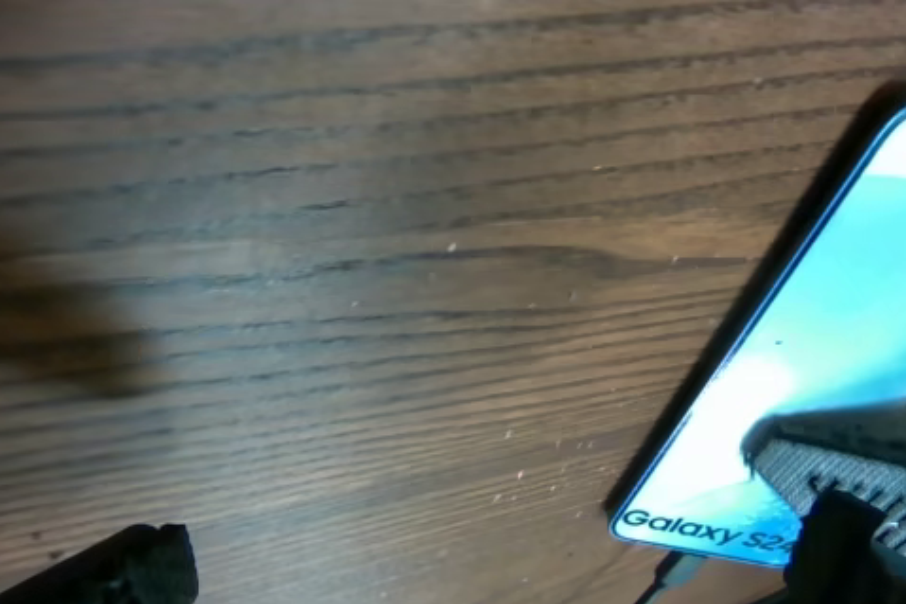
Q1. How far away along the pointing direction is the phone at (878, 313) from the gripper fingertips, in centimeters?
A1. 6.9 centimeters more.

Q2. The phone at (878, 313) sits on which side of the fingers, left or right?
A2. I'm going with right.

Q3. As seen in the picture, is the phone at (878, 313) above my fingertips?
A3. Yes.

